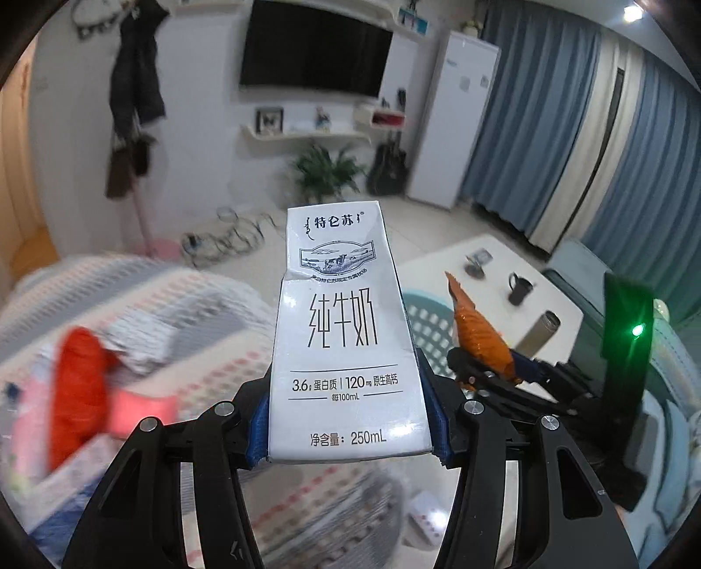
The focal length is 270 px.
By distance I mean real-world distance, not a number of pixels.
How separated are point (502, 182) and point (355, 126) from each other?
4.743 ft

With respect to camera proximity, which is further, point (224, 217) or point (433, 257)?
point (224, 217)

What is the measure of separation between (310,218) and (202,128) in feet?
5.316

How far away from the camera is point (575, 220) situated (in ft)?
5.471

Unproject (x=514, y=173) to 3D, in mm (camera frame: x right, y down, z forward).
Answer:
(1535, -1093, 2013)

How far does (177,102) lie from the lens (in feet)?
3.215

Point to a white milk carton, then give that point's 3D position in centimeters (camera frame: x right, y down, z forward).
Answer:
(342,331), at (-0.3, 1.6, 10.2)

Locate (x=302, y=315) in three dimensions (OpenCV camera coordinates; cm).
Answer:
(-1.9, 1.0, 10.8)

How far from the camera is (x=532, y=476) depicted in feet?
0.158

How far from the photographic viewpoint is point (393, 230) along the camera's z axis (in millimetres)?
1965

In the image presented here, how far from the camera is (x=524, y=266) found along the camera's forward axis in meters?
1.138

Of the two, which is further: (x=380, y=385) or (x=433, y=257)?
(x=433, y=257)

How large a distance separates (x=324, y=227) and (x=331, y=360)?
7.2 centimetres

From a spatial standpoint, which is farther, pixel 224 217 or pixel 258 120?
pixel 224 217

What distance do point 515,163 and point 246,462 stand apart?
2.733 metres

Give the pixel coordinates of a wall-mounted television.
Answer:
(316, 44)

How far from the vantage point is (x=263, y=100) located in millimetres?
1303

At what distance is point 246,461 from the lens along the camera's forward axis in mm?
61

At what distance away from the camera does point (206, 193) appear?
1.486 meters
